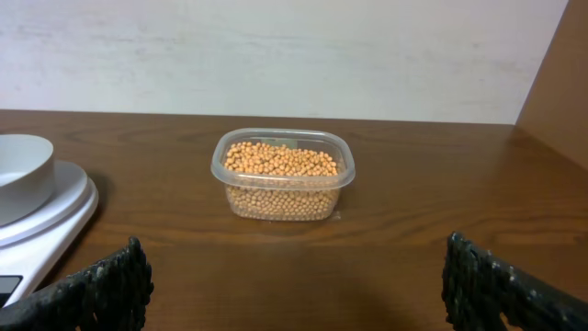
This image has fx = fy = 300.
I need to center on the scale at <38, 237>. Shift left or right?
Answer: left
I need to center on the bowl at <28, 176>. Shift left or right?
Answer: left
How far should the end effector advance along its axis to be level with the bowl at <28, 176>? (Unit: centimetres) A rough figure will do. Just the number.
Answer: 16
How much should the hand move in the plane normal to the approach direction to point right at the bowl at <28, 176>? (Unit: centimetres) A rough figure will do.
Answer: left: 24, down: 5
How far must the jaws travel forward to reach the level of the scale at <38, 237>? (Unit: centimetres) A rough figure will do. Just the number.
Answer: 15
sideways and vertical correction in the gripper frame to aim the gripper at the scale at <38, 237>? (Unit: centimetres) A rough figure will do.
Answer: left: 24, down: 11
